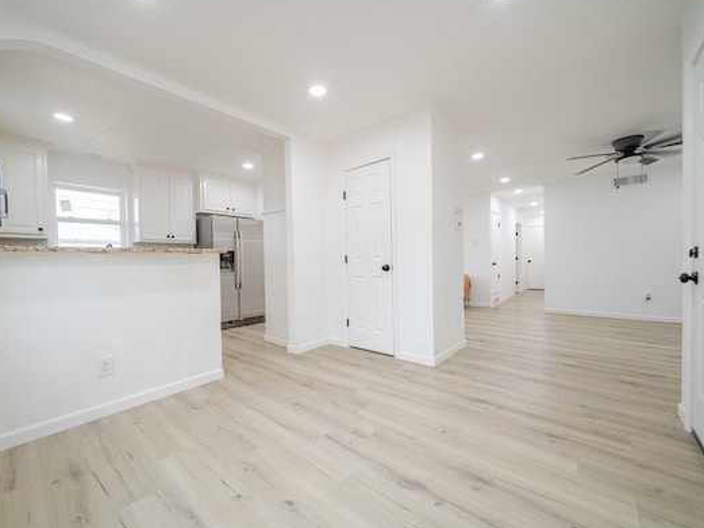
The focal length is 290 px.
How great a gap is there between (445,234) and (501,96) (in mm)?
1367

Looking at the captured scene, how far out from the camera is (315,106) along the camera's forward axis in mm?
2878

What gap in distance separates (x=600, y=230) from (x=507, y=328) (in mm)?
2788

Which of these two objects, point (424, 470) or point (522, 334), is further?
point (522, 334)

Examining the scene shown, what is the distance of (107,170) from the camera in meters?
4.22

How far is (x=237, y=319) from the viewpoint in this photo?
15.9ft

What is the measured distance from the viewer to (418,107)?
2964mm

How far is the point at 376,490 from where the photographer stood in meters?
1.30

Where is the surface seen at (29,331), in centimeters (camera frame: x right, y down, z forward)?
(-195, 41, 167)

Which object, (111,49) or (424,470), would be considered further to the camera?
(111,49)

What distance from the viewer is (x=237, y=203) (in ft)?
17.4

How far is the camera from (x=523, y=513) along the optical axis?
46.9 inches

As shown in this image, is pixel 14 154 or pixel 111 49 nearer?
pixel 111 49

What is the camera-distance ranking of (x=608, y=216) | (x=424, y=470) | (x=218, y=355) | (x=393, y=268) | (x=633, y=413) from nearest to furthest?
(x=424, y=470) < (x=633, y=413) < (x=218, y=355) < (x=393, y=268) < (x=608, y=216)

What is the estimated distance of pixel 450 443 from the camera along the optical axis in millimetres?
1657

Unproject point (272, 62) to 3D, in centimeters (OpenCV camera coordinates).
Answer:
(-62, -153, 224)

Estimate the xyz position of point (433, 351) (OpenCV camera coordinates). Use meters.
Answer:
(0.78, 0.86, 2.89)

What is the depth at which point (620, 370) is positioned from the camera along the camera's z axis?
9.07 feet

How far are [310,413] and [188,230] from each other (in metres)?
4.04

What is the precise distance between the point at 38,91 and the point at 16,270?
198 centimetres

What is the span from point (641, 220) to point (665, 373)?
143 inches

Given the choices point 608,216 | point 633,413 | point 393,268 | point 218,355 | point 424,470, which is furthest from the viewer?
point 608,216

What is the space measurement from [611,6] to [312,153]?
271 centimetres
